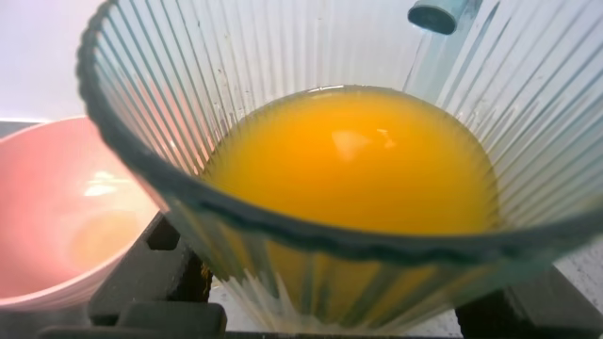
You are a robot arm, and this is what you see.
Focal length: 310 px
> Is the pink bowl @ (57, 226) less than 0.1 metres away from where the picture was taken?
no
> Taking pixel (139, 314) as the closer one, how much farther is pixel (30, 275)? (in meters) Just the number.
0.148
> Need the camera-distance difference: pixel (43, 154) minus pixel (125, 271). (in meters) Just the number.
0.167
> So how far away from us is pixel (61, 298) in this picture? (in meters) Just the number.
0.160
> Camera distance of pixel (44, 22)? (in meters) Just the number.
0.272
> Checking: how far is pixel (176, 267) from my camera right now? (in meters) Just the number.
0.073
